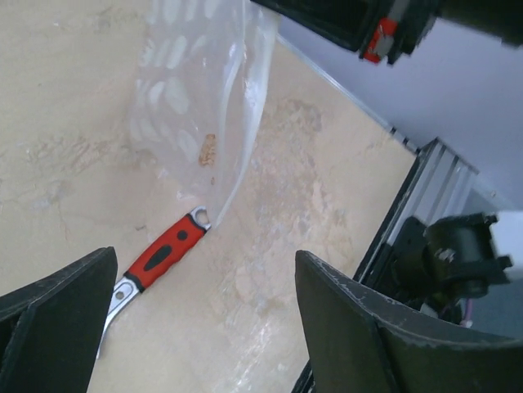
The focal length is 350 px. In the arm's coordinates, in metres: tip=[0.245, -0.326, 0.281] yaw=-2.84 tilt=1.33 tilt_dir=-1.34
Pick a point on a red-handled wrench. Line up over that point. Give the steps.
Red-handled wrench: pixel (180, 237)
Going straight down, the gripper lands at: (147, 332)
Error right in the image: about 0.028 m
Error up in the image: about 0.106 m
Image right, in the arm's axes = (cos(yaw), sin(yaw)) = (cos(-2.84), sin(-2.84)) = (-0.955, -0.297)
Image up, in the arm's axes = (-sin(yaw), cos(yaw)) = (0.297, -0.955)
Move = error right * image right + error up * image up = 0.028 * (-0.955, -0.297) + 0.106 * (0.297, -0.955) = (0.005, -0.110) m
Goal = tip + move = (0.245, -0.326) + (0.005, -0.110) = (0.250, -0.436) m
Length of the move = sqrt(0.005^2 + (-0.110)^2) = 0.110 m
Lined up already (within 0.02 m)? 0.110 >= 0.02, so no
